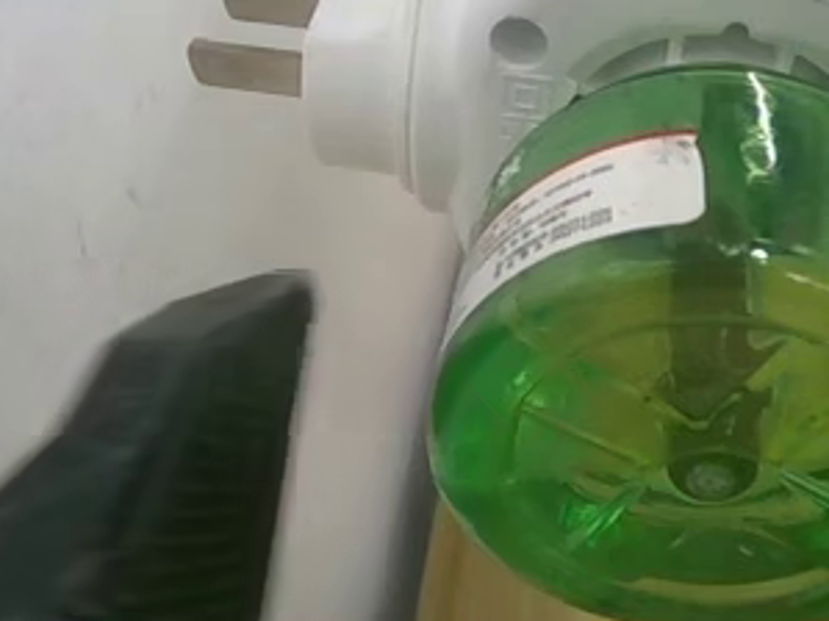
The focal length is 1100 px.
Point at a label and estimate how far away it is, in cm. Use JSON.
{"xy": [575, 206], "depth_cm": 9.2}
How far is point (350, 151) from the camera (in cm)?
12.9
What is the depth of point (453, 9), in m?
0.118
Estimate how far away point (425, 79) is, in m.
0.120
